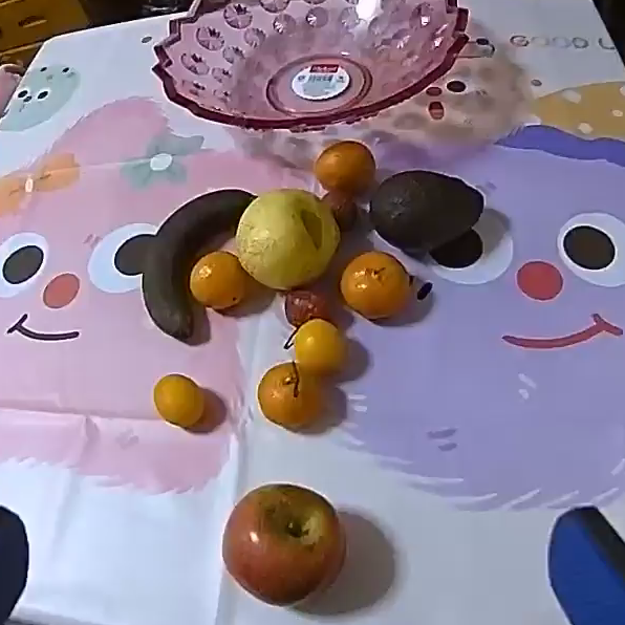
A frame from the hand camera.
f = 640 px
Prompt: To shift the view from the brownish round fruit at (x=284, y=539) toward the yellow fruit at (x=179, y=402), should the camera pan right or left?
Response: Left

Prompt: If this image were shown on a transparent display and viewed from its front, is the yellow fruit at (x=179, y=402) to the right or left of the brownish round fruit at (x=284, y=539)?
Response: Left

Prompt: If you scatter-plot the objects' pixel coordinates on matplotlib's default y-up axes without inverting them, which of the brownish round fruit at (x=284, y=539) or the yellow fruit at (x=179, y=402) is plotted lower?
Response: The yellow fruit

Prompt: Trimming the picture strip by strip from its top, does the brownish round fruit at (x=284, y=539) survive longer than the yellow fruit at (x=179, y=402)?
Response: Yes

